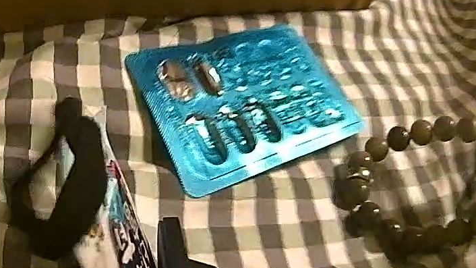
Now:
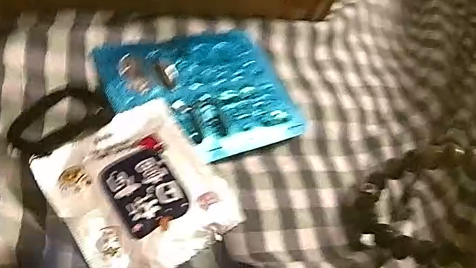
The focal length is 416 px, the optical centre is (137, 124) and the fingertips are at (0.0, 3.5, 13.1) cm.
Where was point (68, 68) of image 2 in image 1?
[102, 79]
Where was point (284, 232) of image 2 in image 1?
[347, 242]
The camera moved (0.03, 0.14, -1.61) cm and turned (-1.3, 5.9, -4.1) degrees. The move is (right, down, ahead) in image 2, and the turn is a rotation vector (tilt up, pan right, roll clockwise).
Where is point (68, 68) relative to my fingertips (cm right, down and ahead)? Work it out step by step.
Match in image 1: (102, 79)
Lens distortion: small
With the camera's turn undone = (102, 79) rotated by (1.3, -5.9, 4.1) degrees = (62, 65)
Shift in x = 62 − 68 = -6 px, too small to triangulate
Estimated depth ≈ 18.1 cm
Right of the camera = (x − centre x) × depth ÷ focal length = (68 − 137) × 18.1 ÷ 416 = -3.0 cm
Down from the camera = (y − centre y) × depth ÷ focal length = (68 − 124) × 18.1 ÷ 416 = -2.4 cm
Offset = (right, down, depth) − fingertips = (-3.0, -2.4, 18.1) − (0.0, 3.5, 13.1) = (-3.0, -5.9, 5.0) cm
Would the fingertips close on that exact spot? no
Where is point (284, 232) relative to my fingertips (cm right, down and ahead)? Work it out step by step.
Match in image 1: (347, 242)
Lens distortion: too large to triangulate
Estimated depth ≈ 17.2 cm
Right of the camera ≈ 6.5 cm
Down from the camera ≈ 4.8 cm
Offset = (right, down, depth) − fingertips = (6.5, 4.8, 17.2) − (0.0, 3.5, 13.1) = (6.5, 1.3, 4.1) cm
Would the fingertips close on that exact spot? no
